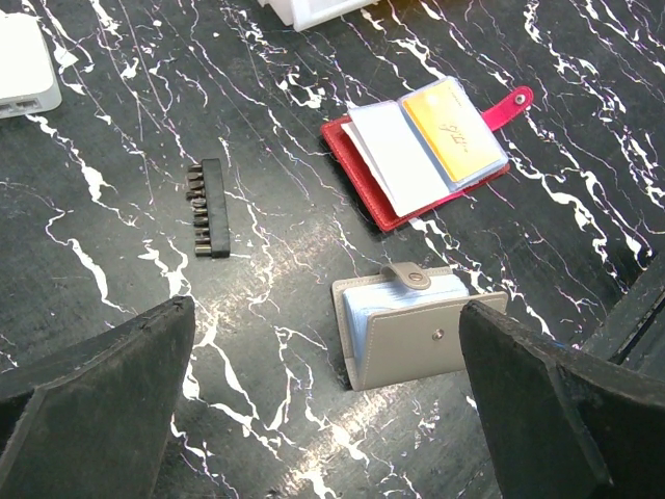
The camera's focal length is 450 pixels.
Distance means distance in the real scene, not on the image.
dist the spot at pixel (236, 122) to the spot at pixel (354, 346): 0.20 m
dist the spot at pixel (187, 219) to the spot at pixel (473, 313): 0.25 m
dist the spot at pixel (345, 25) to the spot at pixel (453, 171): 0.18 m
